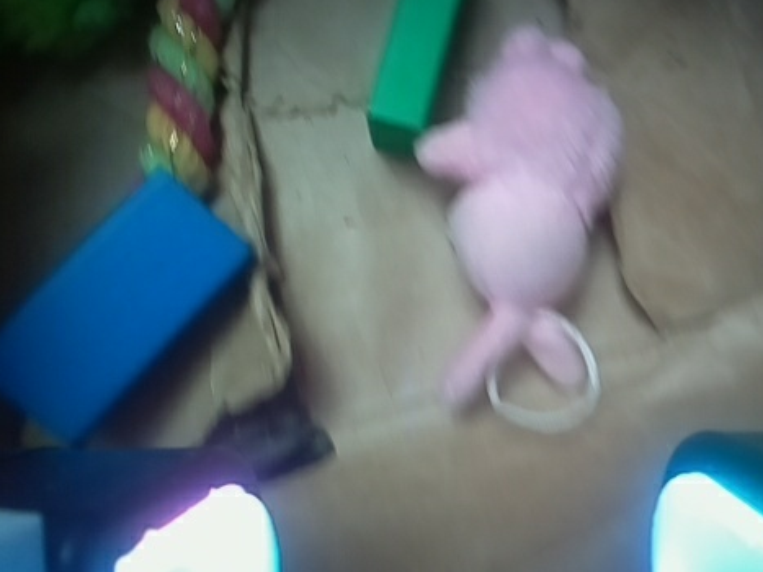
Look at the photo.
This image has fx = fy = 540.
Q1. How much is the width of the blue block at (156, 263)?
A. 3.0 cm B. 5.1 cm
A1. A

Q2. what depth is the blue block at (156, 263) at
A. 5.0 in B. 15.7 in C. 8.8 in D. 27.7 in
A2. A

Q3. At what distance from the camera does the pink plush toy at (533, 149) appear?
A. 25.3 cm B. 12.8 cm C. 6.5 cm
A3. B

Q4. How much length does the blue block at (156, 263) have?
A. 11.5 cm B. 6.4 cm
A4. B

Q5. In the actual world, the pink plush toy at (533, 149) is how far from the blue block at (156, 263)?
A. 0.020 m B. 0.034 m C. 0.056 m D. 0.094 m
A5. D

